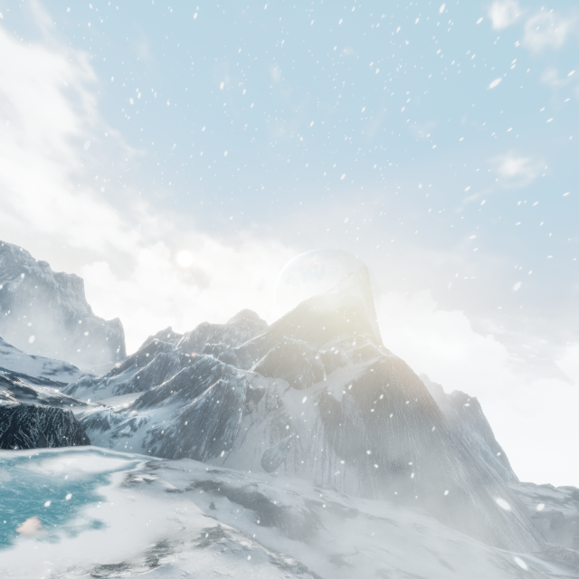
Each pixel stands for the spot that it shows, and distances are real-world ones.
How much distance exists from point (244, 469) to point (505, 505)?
56.4 ft

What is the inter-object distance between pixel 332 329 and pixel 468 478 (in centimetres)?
2492

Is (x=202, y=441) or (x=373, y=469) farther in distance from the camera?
(x=373, y=469)

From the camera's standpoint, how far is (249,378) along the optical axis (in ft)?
77.5

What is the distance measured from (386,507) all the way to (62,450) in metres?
15.4

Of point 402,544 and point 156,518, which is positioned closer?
point 156,518

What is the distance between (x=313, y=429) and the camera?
19.2 m

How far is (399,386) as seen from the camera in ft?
76.4

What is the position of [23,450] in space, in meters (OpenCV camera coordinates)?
(-9.33, 5.65, 10.13)

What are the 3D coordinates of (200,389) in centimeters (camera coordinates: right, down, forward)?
(-596, 669, 1938)

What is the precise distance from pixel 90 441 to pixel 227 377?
8.92 m

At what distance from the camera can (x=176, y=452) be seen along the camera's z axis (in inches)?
591

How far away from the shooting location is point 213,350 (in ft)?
124

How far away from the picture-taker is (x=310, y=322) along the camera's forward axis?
45.5m

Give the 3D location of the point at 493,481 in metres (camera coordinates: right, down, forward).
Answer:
(14.47, 13.63, 20.53)

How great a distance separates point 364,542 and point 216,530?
220 inches

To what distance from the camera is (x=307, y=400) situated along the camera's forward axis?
72.8 feet

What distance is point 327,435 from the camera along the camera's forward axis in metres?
19.2

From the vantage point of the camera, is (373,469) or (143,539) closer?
(143,539)

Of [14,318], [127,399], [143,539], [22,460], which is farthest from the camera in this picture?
[14,318]

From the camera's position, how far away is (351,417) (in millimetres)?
20750

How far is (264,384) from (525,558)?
17.7 meters

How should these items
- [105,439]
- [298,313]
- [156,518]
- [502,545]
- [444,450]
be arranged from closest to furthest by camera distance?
1. [156,518]
2. [105,439]
3. [502,545]
4. [444,450]
5. [298,313]
